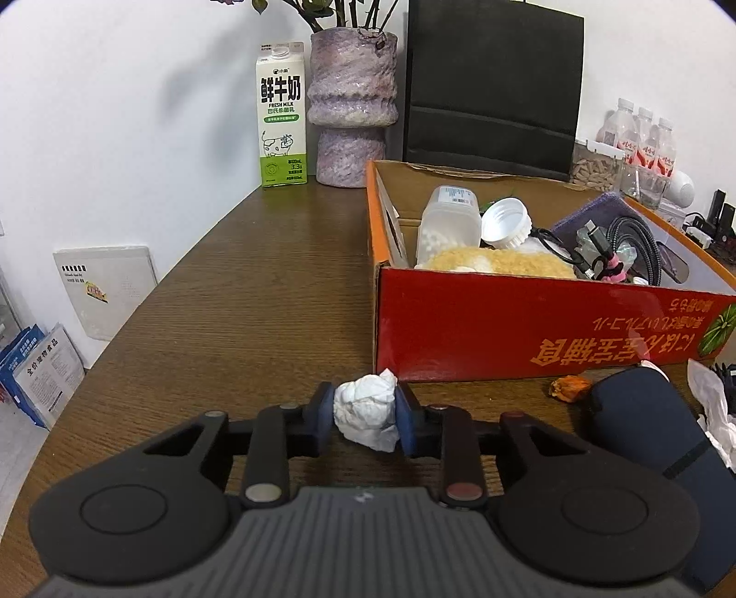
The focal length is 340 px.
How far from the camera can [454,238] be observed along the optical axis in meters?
0.227

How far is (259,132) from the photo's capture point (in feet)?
1.476

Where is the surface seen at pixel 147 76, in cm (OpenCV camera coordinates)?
(-43.7, -46.5, 46.7)

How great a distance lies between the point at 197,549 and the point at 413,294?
0.125 m

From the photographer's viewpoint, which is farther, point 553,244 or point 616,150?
point 616,150

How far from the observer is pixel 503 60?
1.182 feet

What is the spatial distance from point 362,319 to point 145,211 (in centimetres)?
68.6

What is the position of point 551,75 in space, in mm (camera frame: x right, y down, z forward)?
(265, -333, 353)

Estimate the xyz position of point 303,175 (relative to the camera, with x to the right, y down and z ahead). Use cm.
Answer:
(-9.7, -20.6, 50.3)

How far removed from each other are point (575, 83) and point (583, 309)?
0.428 meters

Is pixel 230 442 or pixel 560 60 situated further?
pixel 560 60

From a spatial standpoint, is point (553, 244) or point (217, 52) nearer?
point (553, 244)

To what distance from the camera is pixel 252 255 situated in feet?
1.014

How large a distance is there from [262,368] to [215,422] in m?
0.108

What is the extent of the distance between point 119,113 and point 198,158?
0.242m

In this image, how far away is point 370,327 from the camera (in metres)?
0.225

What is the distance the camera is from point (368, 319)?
0.233m

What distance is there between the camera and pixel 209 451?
0.072 metres

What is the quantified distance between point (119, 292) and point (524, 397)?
974 mm

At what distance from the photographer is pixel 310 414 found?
0.351ft

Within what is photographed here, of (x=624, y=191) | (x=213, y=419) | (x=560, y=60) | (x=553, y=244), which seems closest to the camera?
(x=213, y=419)

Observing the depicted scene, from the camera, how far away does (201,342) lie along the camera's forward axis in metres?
0.209

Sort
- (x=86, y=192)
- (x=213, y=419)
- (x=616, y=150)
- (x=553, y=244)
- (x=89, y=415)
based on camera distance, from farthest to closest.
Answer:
1. (x=86, y=192)
2. (x=616, y=150)
3. (x=553, y=244)
4. (x=89, y=415)
5. (x=213, y=419)
